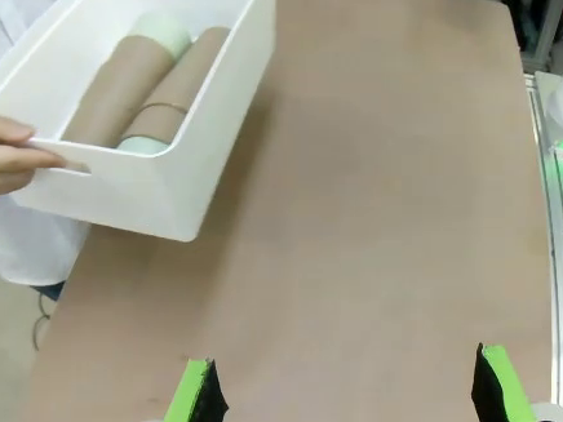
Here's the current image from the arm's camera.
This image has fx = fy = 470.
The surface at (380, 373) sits 46.9 centimeters from the camera.
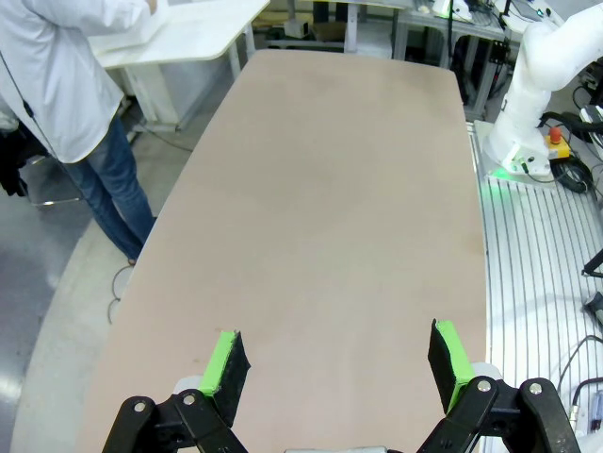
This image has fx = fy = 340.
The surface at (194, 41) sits 108.4 centimeters from the camera.
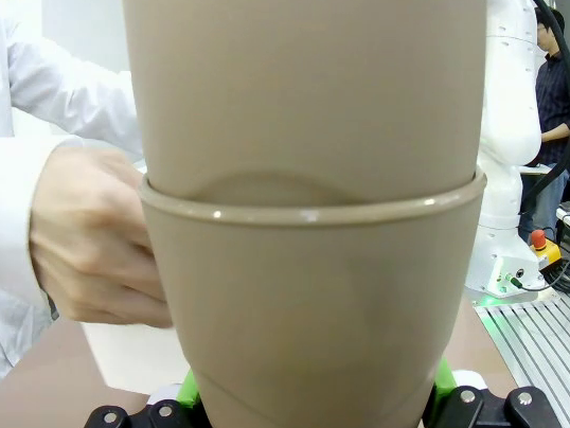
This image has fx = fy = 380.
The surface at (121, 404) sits 34.1 centimeters from the camera.
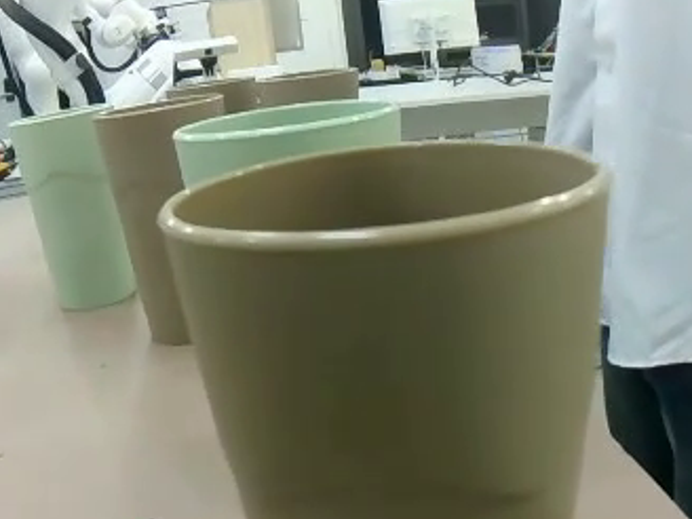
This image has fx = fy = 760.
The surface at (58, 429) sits 40.0 centimeters from the camera.
